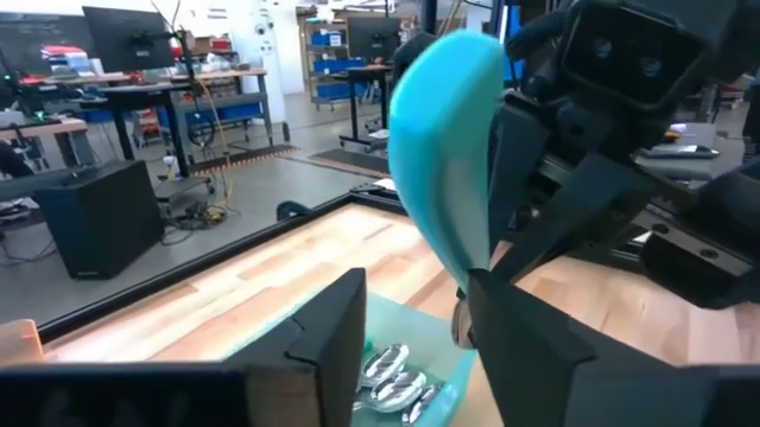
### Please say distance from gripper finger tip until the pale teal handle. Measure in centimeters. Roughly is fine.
about 5 centimeters

